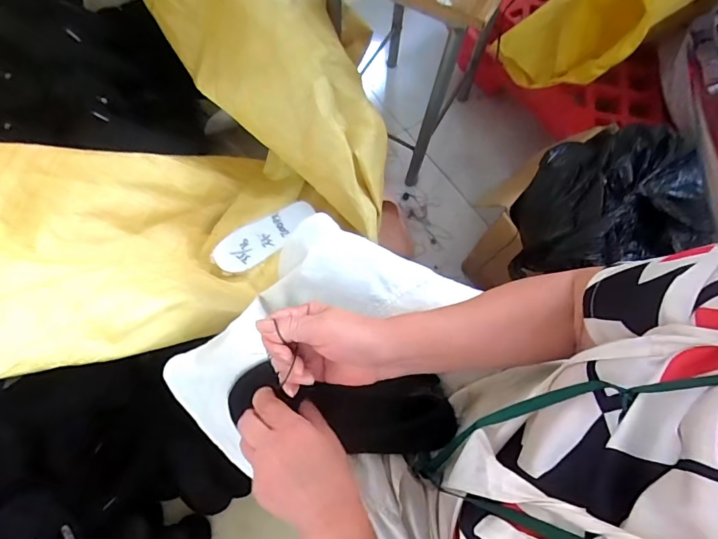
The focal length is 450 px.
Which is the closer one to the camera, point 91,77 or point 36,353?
point 36,353

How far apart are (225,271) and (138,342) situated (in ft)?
0.661

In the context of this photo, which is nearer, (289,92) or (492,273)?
(289,92)

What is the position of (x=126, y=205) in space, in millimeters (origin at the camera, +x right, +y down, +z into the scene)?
(-405, -111, 783)

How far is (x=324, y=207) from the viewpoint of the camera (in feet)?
2.667

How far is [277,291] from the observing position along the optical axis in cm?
56.0

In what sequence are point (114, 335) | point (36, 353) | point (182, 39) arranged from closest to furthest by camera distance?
point (36, 353)
point (114, 335)
point (182, 39)

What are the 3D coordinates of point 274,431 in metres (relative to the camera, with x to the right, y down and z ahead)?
(-0.073, 0.140, 0.388)

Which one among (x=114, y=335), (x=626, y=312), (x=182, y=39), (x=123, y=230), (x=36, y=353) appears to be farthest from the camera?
(x=182, y=39)

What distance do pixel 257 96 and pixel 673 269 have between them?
25.08 inches

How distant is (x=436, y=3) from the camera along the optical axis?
25.71 inches

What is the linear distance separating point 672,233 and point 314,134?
0.594 m

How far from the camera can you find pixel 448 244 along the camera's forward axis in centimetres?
105.0

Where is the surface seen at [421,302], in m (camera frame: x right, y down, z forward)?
(0.071, 0.038, 0.515)

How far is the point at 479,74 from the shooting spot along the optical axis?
44.91 inches

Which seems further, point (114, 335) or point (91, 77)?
point (91, 77)

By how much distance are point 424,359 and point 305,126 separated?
47.7cm

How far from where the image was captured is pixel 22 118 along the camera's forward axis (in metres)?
0.871

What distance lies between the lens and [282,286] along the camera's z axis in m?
0.553

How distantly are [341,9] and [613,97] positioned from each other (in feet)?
2.381

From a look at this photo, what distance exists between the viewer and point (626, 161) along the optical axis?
2.321 ft

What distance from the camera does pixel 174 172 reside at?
0.820m

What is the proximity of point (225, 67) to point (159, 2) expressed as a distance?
10.44 inches
